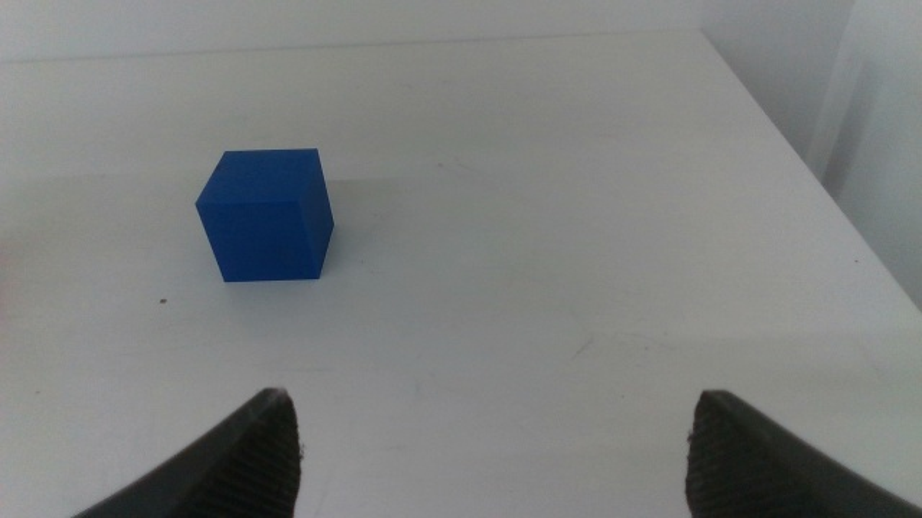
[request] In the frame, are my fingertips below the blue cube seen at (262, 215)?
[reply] yes
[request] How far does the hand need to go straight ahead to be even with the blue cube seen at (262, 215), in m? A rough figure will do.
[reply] approx. 0.21 metres
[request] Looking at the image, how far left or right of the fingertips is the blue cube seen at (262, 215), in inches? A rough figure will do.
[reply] left: 4 inches
